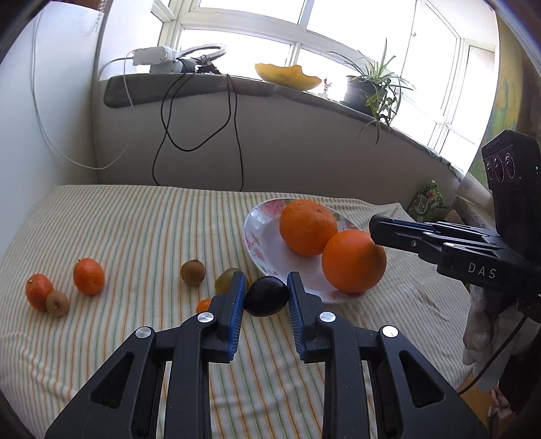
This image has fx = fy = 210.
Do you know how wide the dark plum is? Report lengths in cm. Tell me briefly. 2.1 centimeters, roughly.
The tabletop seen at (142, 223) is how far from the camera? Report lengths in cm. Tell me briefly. About 24.2 centimeters from the camera.
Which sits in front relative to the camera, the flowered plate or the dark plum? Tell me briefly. The dark plum is the nearer one.
